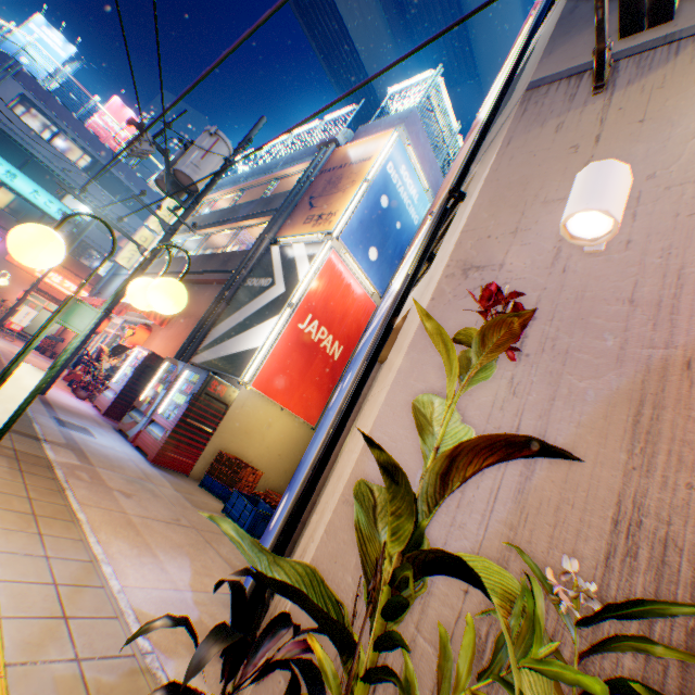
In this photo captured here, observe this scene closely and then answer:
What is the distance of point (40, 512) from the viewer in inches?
121

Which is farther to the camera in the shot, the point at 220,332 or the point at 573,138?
the point at 220,332

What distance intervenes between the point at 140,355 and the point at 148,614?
938 cm

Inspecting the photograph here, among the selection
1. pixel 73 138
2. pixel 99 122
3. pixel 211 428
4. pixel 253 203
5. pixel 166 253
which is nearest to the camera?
pixel 211 428

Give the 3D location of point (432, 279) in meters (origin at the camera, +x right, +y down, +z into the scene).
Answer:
(0.77, -0.62, 3.16)

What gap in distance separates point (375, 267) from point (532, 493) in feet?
32.1

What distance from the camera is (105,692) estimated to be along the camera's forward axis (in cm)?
176

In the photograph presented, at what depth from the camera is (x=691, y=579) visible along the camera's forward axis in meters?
1.31

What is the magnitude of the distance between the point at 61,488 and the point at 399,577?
417 centimetres

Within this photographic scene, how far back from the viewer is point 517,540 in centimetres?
165

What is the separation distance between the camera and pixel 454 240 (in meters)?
3.09

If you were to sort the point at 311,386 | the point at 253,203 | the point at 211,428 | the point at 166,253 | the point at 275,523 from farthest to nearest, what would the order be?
1. the point at 166,253
2. the point at 253,203
3. the point at 311,386
4. the point at 211,428
5. the point at 275,523

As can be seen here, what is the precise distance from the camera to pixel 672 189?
7.16 feet

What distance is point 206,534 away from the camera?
182 inches

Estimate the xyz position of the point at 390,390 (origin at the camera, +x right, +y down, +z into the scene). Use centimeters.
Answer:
(31, 31, 250)

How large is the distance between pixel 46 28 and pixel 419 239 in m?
39.3

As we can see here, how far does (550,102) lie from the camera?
3.31m

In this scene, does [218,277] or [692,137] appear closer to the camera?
[692,137]

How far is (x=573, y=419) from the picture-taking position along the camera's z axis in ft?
5.88

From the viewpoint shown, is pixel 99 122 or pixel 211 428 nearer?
pixel 211 428

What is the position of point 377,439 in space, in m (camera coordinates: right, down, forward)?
(0.20, 0.62, 2.34)

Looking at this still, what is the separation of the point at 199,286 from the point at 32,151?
23.8 m

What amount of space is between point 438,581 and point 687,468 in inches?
47.8
